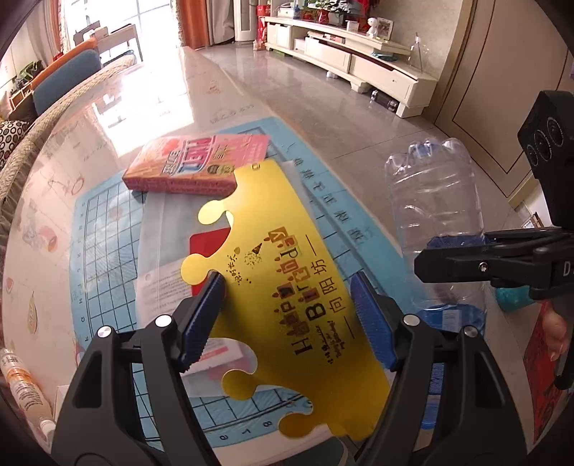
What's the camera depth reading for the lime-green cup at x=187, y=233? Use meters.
Not in this picture.
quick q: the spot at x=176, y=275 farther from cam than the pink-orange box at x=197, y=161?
No.
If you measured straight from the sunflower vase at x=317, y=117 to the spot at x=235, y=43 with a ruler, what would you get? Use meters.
No sunflower vase in this image.
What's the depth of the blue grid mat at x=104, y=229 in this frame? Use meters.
0.198
